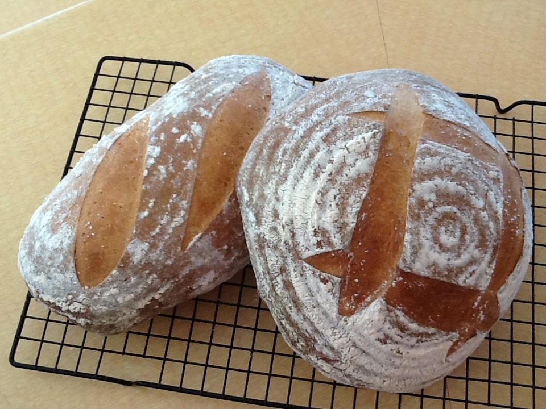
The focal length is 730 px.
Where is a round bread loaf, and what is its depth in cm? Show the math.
Position in the image: (383, 228)
Endpoints: (353, 74), (417, 387)
Size in pixels = sqrt((417 - 353)^2 + (387 - 74)^2) = 319 px
Physical size ≈ 23.0 cm
Depth = focal length * physical size / size in pixels = 730 * 23.0 / 319 = 52.6 cm
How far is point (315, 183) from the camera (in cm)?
52.0
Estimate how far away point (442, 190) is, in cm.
51.2
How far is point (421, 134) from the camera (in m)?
0.527
